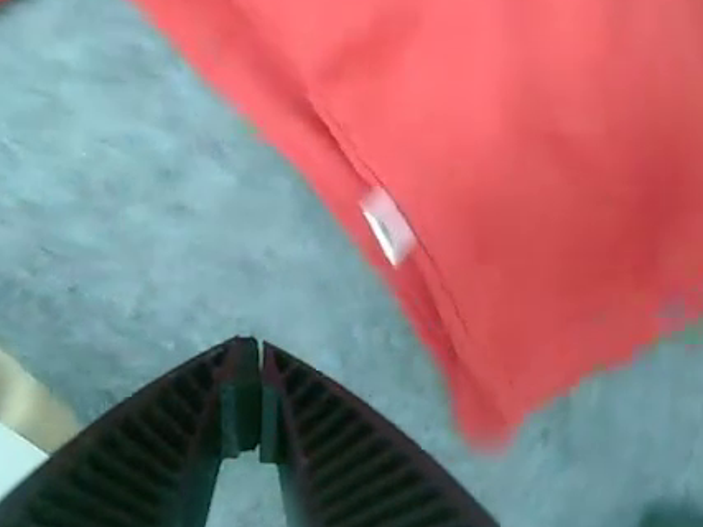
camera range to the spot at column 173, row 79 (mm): 200
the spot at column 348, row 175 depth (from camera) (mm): 215
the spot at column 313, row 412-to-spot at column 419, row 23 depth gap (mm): 87
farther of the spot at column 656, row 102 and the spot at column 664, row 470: spot at column 664, row 470
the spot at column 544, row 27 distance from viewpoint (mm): 204
